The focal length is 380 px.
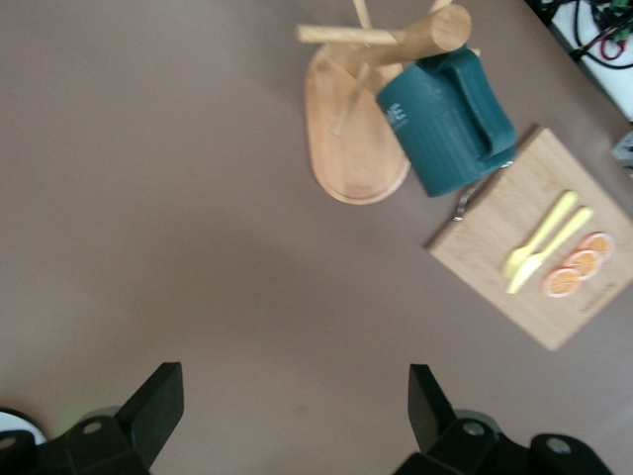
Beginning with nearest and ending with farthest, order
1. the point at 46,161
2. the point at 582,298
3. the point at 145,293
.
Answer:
the point at 46,161, the point at 145,293, the point at 582,298

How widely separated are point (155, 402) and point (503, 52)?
572 millimetres

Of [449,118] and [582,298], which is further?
[582,298]

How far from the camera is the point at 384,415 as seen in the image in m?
0.710

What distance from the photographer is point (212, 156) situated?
0.509 m

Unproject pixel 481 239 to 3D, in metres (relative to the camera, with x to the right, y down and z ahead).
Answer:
(0.247, -0.003, 0.584)

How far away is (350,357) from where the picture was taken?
653 mm

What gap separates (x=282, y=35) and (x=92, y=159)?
0.289 m

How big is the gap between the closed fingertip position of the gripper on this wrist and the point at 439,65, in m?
0.223

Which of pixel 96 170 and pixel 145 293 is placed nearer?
pixel 96 170

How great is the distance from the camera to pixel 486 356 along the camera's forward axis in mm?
691

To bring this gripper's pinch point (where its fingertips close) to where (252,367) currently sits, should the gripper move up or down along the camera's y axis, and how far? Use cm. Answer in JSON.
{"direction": "down", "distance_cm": 14.7}

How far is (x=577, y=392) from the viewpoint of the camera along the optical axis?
75.1cm

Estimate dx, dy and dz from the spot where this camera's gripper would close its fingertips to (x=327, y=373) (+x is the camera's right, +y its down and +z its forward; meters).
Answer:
(0.024, 0.165, 0.495)

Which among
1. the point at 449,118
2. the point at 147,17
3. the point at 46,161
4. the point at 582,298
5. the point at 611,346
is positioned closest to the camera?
the point at 449,118

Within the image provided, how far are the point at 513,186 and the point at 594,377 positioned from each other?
0.467 meters

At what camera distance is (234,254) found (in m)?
0.562

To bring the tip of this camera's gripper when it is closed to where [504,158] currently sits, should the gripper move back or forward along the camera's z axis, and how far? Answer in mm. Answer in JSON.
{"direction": "forward", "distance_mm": 113}

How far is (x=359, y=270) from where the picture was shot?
59.6cm

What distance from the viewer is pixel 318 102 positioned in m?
0.490

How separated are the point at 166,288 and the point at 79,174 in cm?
19.3

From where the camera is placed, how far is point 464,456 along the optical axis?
93 mm

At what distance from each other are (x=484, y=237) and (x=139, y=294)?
524mm

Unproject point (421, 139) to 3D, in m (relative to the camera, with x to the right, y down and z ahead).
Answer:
(0.076, -0.076, 0.284)

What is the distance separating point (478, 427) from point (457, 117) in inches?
8.75

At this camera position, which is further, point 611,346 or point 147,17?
point 611,346

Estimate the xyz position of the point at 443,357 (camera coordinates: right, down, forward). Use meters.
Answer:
(0.220, 0.206, 0.680)
